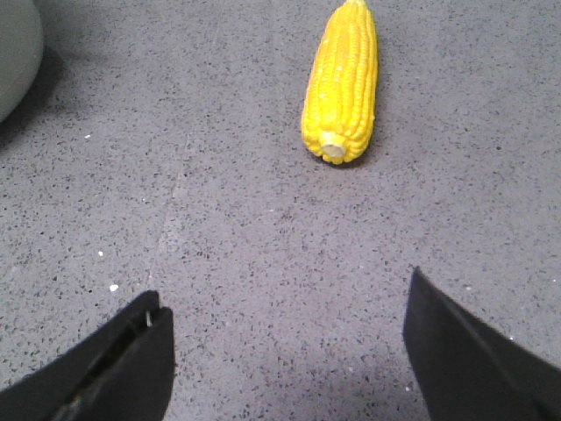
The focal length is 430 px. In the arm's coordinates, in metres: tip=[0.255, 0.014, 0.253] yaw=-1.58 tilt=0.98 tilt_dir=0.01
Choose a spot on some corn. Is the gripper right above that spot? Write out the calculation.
Corn: pixel (337, 114)
Spot straight below the gripper: (298, 415)
Gap right in the image ~ 0.033 m
Gap up in the image ~ 0.173 m
Image right, in the arm's axes = (cos(yaw), sin(yaw)) = (cos(-1.58), sin(-1.58)) = (-0.009, -1.000)
Image up, in the arm's axes = (-sin(yaw), cos(yaw)) = (1.000, -0.009)
Move = gap right * image right + gap up * image up = 0.033 * (-0.009, -1.000) + 0.173 * (1.000, -0.009) = (0.173, -0.035) m
New position = tip + move = (0.255, 0.014) + (0.173, -0.035) = (0.428, -0.021) m
Length of the move = sqrt(0.173**2 + (-0.035)**2) = 0.177 m
Lined up (within 0.02 m)? 0.177 >= 0.02, so no
